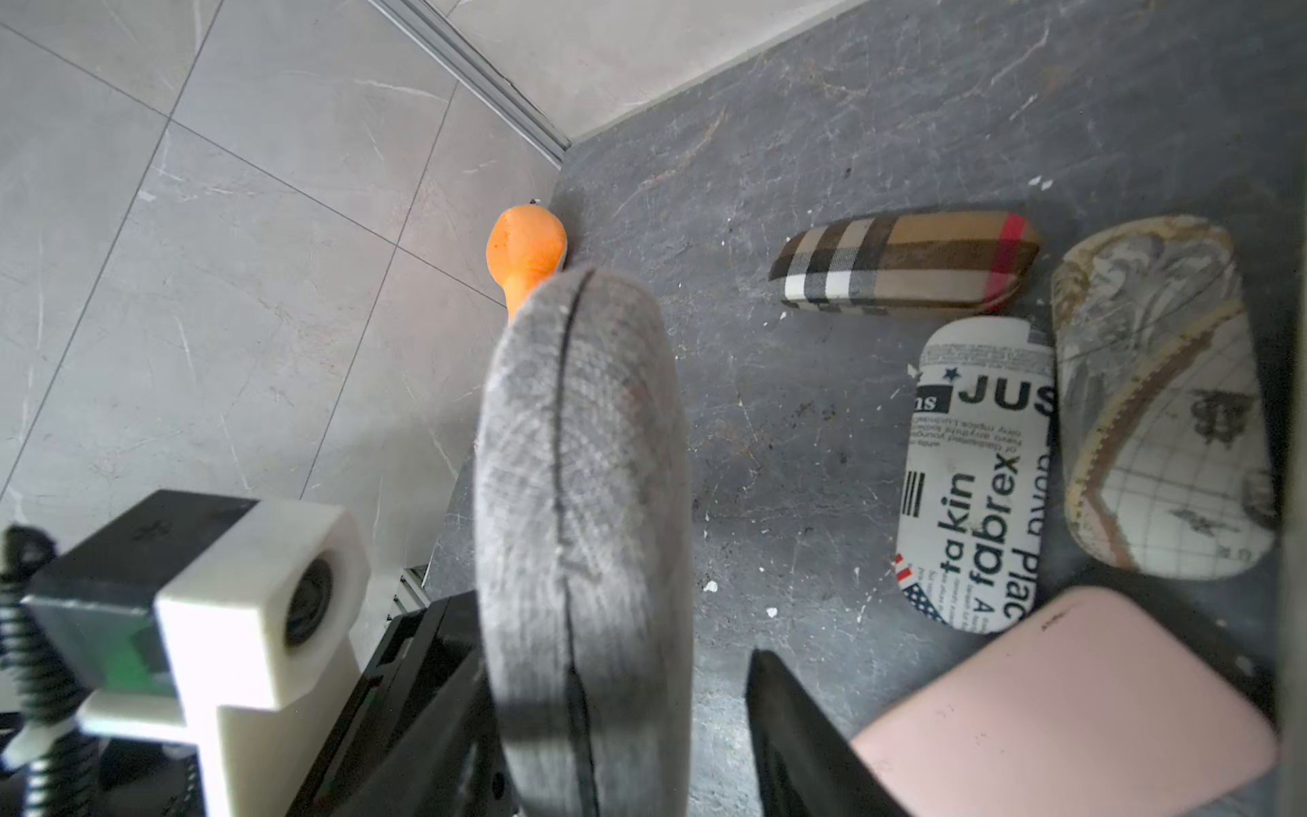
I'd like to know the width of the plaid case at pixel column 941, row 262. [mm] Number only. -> 60
